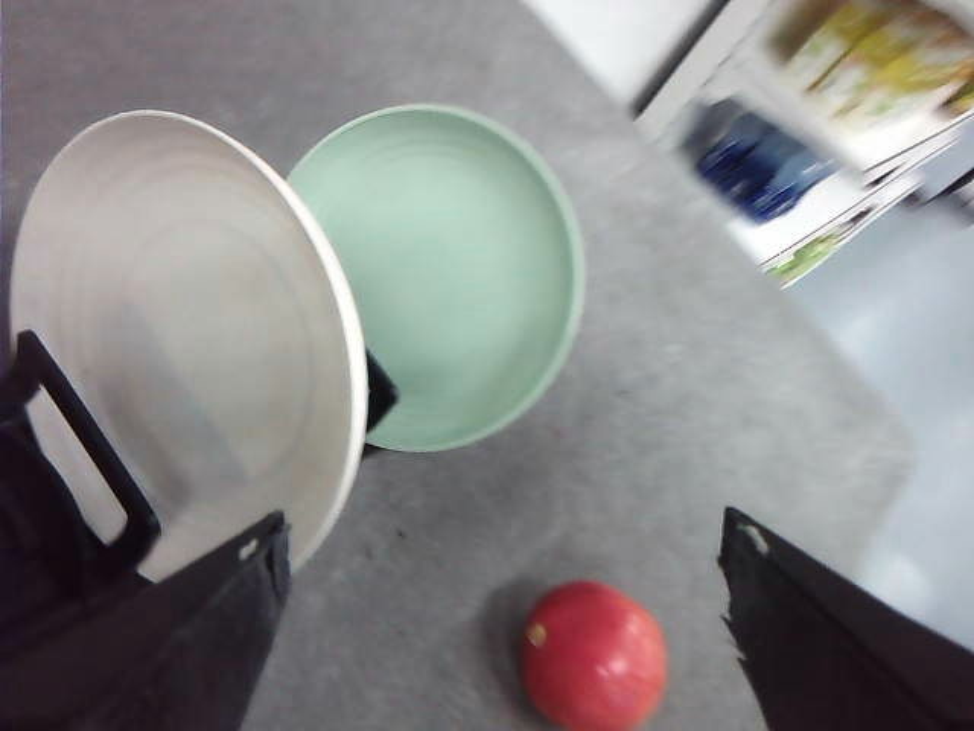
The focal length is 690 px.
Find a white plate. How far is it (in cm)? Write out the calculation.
Pixel: (180, 282)
Edge pixels: (88, 129), (311, 553)
Apparent size = sqrt((311 - 88)^2 + (553 - 129)^2) = 479 px
Actual size: about 20.4 cm
Depth = focal length * actual size / apparent size = 690 * 20.4 / 479 = 29.4 cm
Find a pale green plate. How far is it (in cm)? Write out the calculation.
Pixel: (448, 221)
Edge pixels: (403, 107), (501, 427)
Apparent size = sqrt((501 - 403)^2 + (427 - 107)^2) = 335 px
Actual size: about 19.8 cm
Depth = focal length * actual size / apparent size = 690 * 19.8 / 335 = 40.8 cm
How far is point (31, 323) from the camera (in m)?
0.342
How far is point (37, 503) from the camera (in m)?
0.322
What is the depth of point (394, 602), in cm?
40.1
